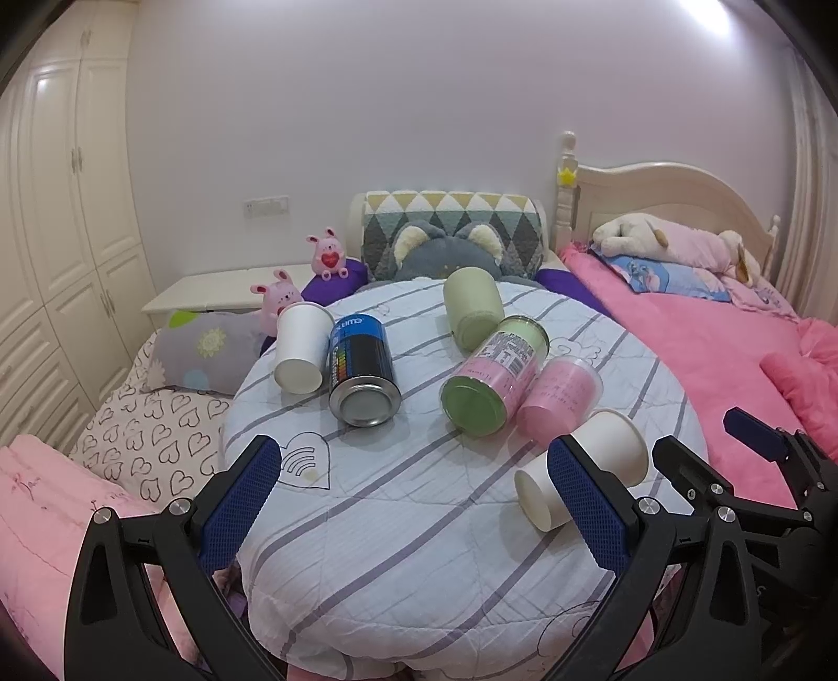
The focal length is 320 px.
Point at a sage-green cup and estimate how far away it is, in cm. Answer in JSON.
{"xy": [470, 292], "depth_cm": 39.6}
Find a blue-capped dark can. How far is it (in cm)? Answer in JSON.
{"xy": [365, 396], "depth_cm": 27.0}
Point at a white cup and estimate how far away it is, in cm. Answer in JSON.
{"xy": [304, 325], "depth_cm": 33.6}
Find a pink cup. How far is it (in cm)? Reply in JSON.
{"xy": [565, 391], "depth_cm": 25.0}
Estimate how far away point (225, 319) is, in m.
1.011
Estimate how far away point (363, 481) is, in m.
0.240
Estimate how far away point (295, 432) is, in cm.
28.3
